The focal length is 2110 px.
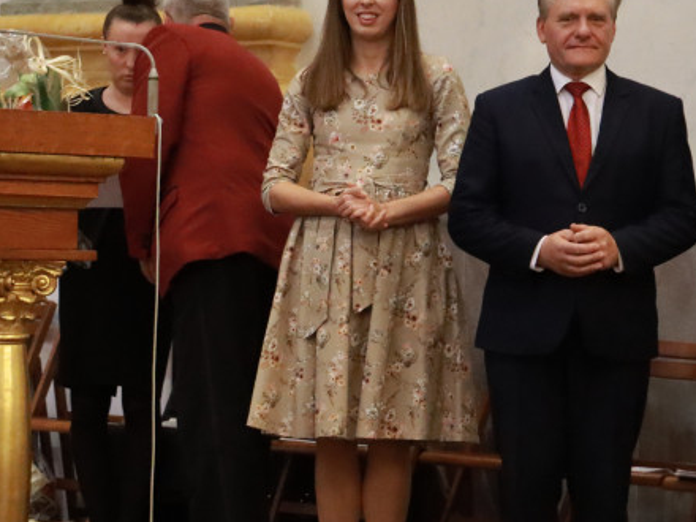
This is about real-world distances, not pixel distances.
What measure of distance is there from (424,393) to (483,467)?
0.79m

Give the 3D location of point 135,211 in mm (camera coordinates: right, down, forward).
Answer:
(-590, -138, 5847)

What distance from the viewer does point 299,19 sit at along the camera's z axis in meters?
7.33

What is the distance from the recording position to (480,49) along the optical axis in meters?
7.02

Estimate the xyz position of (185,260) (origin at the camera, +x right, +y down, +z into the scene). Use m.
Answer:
(-0.43, 0.00, 5.64)

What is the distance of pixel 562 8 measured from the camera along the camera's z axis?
207 inches

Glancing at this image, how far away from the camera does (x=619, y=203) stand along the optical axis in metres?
5.25

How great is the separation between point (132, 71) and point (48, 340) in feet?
5.79

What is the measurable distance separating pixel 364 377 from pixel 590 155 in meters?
0.80

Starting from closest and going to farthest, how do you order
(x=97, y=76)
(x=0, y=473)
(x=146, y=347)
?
1. (x=0, y=473)
2. (x=146, y=347)
3. (x=97, y=76)

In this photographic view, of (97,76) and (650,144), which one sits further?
(97,76)

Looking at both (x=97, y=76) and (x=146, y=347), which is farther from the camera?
(x=97, y=76)

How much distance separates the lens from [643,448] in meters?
6.56

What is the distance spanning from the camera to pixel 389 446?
5502 millimetres

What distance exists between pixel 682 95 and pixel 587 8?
137cm

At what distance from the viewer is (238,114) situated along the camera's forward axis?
5763mm

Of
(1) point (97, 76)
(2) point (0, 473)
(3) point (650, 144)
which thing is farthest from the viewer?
(1) point (97, 76)

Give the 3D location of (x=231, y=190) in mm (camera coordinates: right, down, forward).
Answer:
(-314, -190, 5708)

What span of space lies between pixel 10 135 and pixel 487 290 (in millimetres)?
1769

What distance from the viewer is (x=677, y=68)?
6562mm

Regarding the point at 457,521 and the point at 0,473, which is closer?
the point at 0,473

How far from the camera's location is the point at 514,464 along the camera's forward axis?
17.3ft

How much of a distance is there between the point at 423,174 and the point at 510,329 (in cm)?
51
